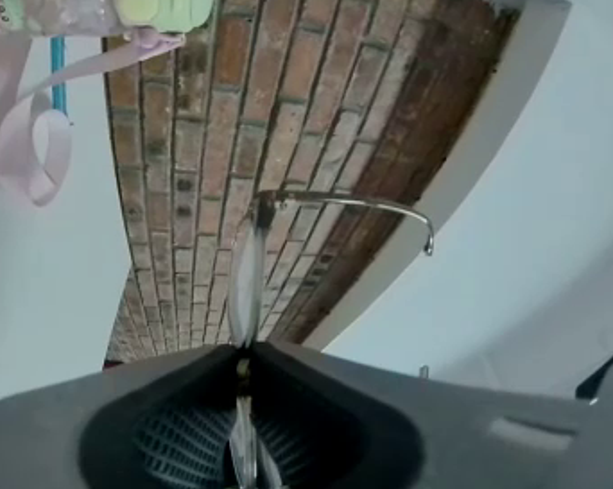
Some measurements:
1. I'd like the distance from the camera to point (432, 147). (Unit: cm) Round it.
Estimated at 59 centimetres.
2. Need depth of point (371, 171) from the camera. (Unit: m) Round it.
Close to 0.61 metres.
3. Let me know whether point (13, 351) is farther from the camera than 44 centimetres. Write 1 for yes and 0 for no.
0
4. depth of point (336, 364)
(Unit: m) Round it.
It's 0.09 metres away.
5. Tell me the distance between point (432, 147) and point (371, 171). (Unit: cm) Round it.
They're about 15 centimetres apart.
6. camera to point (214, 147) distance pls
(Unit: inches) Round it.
Depth: 18 inches.
